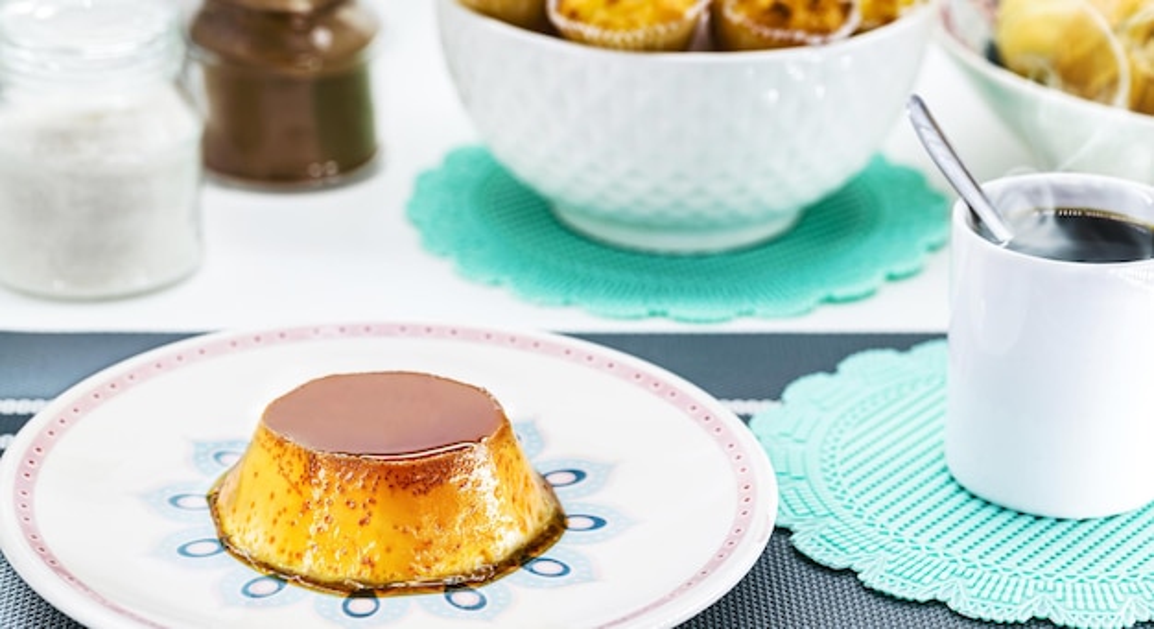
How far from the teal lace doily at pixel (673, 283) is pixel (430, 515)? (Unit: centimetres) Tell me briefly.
The 3D distance between pixel (430, 515) and the teal lace doily at pixel (673, 283) comes to 24.8 cm.
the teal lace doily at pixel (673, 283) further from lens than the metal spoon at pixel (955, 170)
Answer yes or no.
yes
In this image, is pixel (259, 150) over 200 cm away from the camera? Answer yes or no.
no
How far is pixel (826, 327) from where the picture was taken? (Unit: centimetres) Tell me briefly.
From where the picture was taken, pixel (826, 327) is about 92.8 cm away.
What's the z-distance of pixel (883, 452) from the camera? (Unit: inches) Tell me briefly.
The camera is separated from pixel (883, 452) by 32.1 in.
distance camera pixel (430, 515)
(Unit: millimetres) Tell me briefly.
From where the picture was taken, pixel (430, 515) is about 730 mm away.
